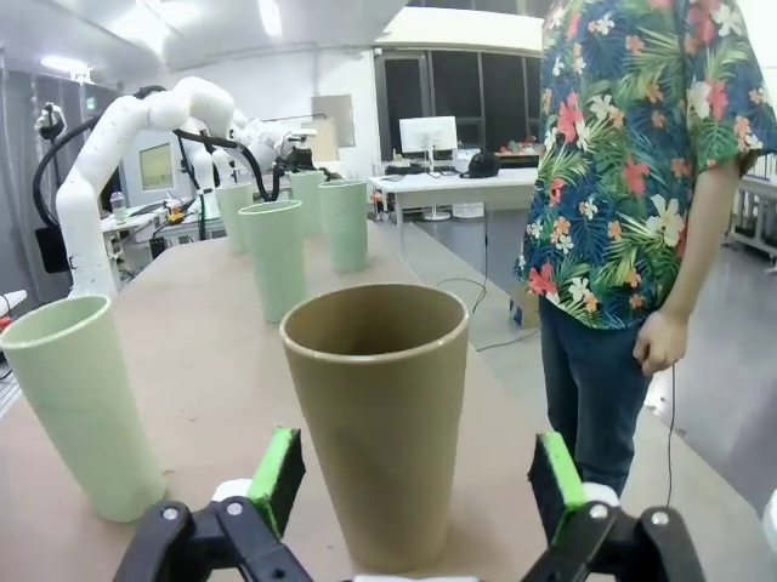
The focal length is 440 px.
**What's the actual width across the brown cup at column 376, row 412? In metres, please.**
The brown cup at column 376, row 412: about 0.072 metres.

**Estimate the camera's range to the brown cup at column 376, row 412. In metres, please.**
Depth: 0.174 metres.

